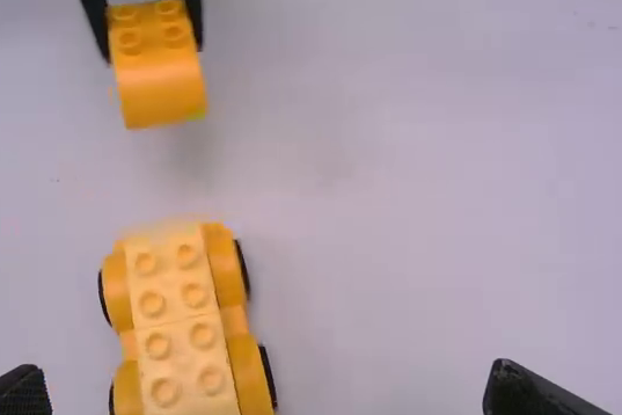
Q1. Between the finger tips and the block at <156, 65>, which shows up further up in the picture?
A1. The block at <156, 65> is further up in the picture.

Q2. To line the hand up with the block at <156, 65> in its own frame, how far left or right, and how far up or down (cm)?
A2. You'd move 4.0 cm left and 5.2 cm up.

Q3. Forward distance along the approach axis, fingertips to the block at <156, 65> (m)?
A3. Around 0.107 m to go.

